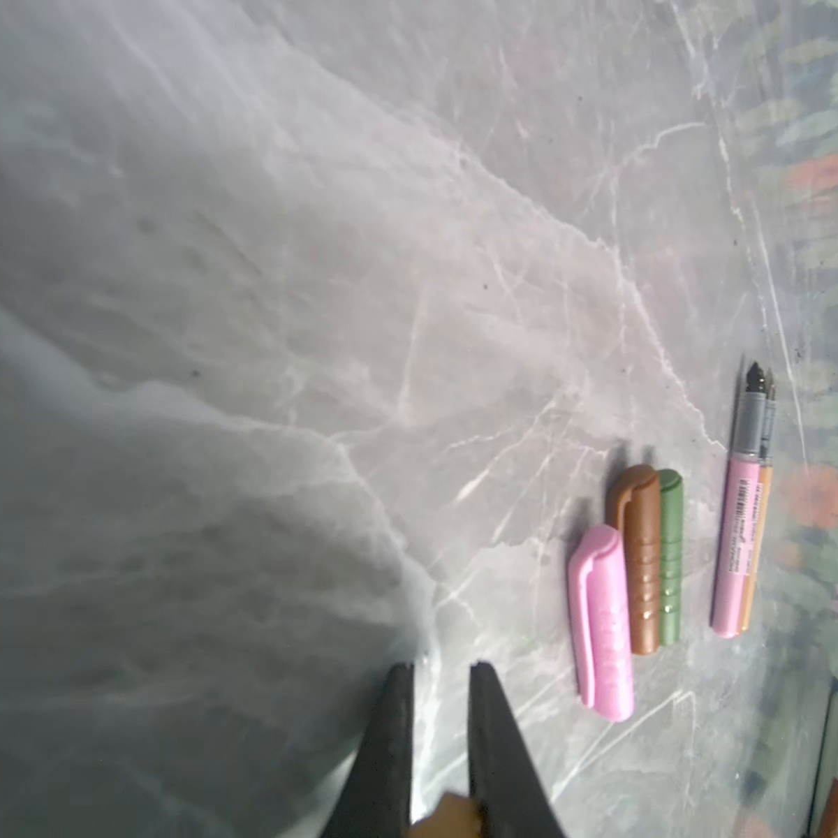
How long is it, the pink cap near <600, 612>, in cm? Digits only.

5.8

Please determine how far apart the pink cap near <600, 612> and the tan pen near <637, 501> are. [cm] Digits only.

3.3

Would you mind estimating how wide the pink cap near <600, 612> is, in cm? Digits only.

1.7

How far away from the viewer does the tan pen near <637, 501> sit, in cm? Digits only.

14.4

